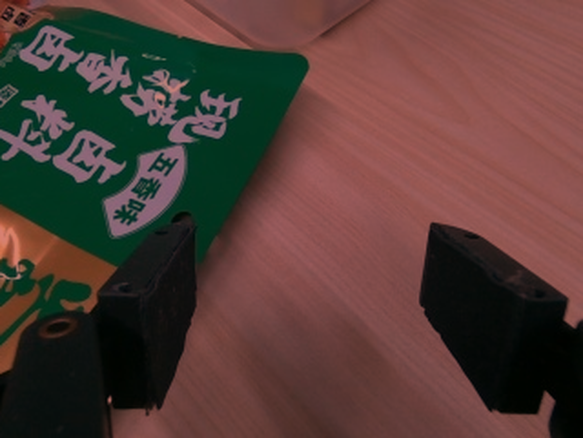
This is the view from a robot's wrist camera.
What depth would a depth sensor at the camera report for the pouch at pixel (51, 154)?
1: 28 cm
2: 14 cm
2
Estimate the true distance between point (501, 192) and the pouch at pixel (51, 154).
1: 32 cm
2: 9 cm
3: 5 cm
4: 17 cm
4
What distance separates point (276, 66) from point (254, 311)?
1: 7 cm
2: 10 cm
2
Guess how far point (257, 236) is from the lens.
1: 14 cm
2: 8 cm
1
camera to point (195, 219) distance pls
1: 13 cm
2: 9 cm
1
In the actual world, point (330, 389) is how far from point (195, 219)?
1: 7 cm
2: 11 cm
1
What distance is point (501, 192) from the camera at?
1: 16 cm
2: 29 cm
1
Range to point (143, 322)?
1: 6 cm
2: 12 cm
1
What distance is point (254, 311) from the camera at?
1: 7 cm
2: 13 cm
2
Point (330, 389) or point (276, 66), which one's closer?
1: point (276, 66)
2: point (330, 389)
2
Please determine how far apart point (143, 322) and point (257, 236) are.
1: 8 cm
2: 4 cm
1
